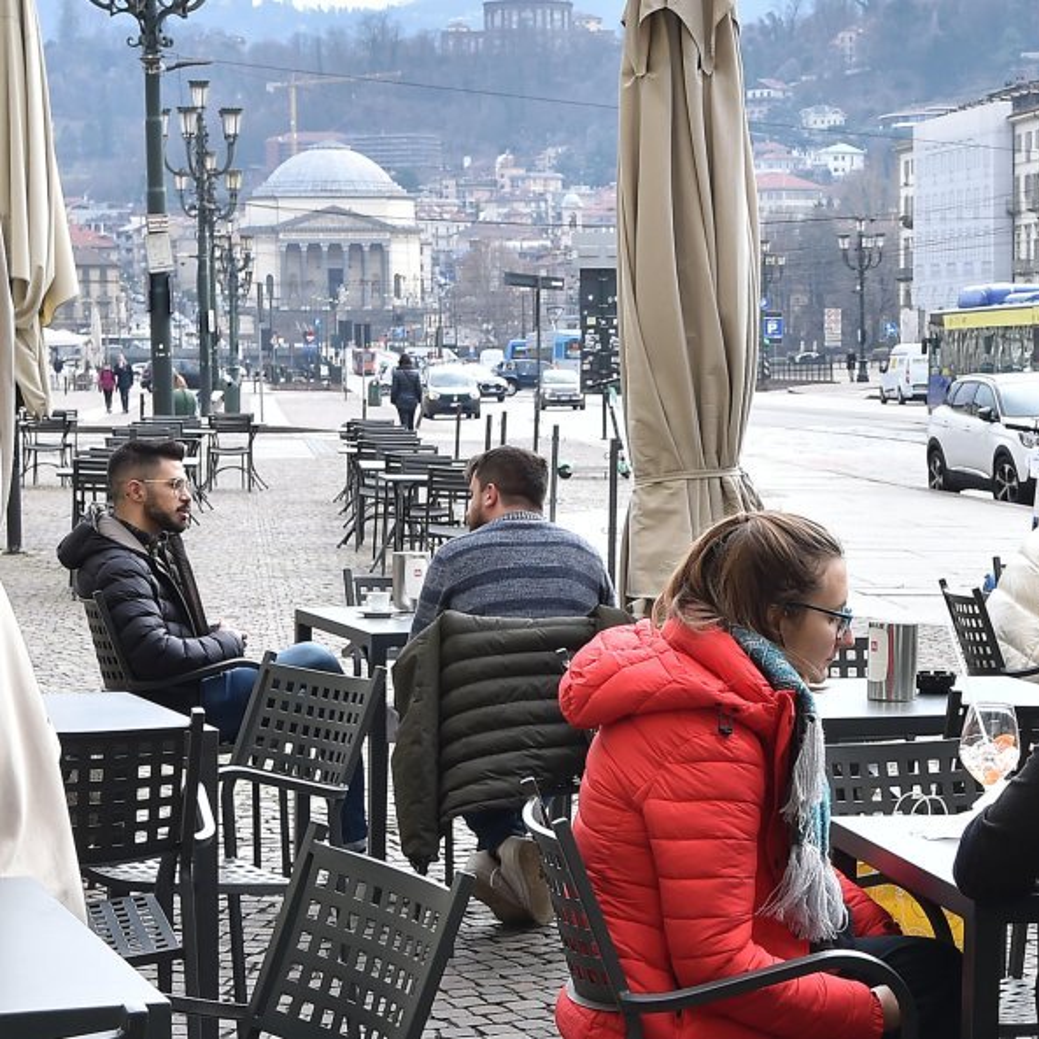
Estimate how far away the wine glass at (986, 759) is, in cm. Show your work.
Endpoints: (981, 703), (990, 801)
Physical span: about 20.2 cm
Apparent span = sqrt((990 - 981)^2 + (801 - 703)^2) = 98 px
Focal length: about 4480 px
Depth = focal length * physical span / apparent span = 4480 * 20.2 / 98 = 923.4 cm
